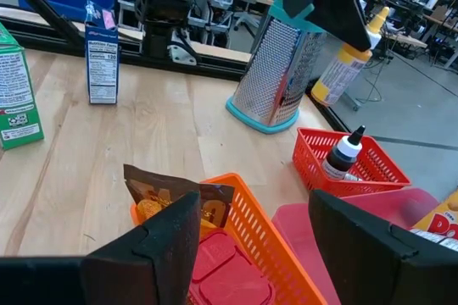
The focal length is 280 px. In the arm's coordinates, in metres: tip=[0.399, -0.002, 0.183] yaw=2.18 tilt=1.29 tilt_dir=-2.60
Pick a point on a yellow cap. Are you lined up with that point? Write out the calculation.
Yellow cap: at (376, 24)
Going straight down, the gripper lands: below the picture
Offset right in the picture: about 0.138 m
Offset up in the picture: about 0.244 m
Picture right, in the arm's axes = (cos(yaw), sin(yaw)) = (cos(2.18), sin(2.18)) = (-0.572, 0.820)
Picture up, in the arm's axes = (-sin(yaw), cos(yaw)) = (-0.820, -0.572)
Move = offset right * picture right + offset up * picture up = 0.138 * (-0.572, 0.820) + 0.244 * (-0.820, -0.572) = (-0.279, -0.026) m
Goal = tip + move = (0.399, -0.002) + (-0.279, -0.026) = (0.120, -0.028) m
Distance to move = sqrt((-0.279)^2 + (-0.026)^2) = 0.280 m
Lined up (within 0.02 m)? 0.280 >= 0.02, so no
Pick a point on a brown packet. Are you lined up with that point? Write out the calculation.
Brown packet: at (159, 187)
Going straight down, the gripper lands: below the picture
Offset right in the picture: about -0.044 m
Offset up in the picture: about 0.064 m
Picture right, in the arm's axes = (cos(yaw), sin(yaw)) = (cos(2.18), sin(2.18)) = (-0.572, 0.820)
Picture up, in the arm's axes = (-sin(yaw), cos(yaw)) = (-0.820, -0.572)
Move = offset right * picture right + offset up * picture up = -0.044 * (-0.572, 0.820) + 0.064 * (-0.820, -0.572) = (-0.027, -0.073) m
Goal = tip + move = (0.399, -0.002) + (-0.027, -0.073) = (0.372, -0.075) m
Distance to move = sqrt((-0.027)^2 + (-0.073)^2) = 0.078 m
Lined up (within 0.02 m)? 0.078 >= 0.02, so no
